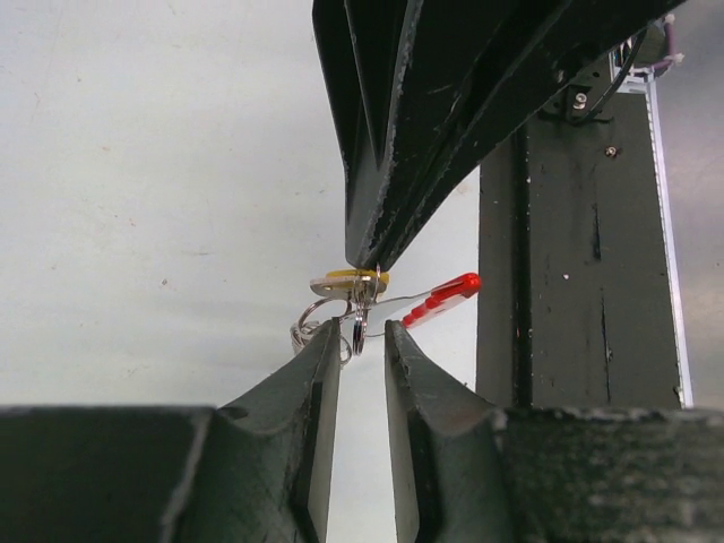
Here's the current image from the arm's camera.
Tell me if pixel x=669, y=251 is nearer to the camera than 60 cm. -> Yes
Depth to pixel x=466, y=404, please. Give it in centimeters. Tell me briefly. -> Relative to the camera, pixel x=466, y=404 sits at a depth of 7.9 cm.
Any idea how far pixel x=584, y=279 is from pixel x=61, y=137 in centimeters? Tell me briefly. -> The segment joining pixel x=584, y=279 and pixel x=61, y=137 has a length of 45.2 cm.
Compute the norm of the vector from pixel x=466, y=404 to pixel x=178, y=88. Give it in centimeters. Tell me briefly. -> In the real scene, pixel x=466, y=404 and pixel x=178, y=88 are separated by 40.6 cm, point to point.
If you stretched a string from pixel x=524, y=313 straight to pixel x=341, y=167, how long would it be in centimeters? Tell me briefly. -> Pixel x=524, y=313 and pixel x=341, y=167 sit about 19.5 cm from each other.
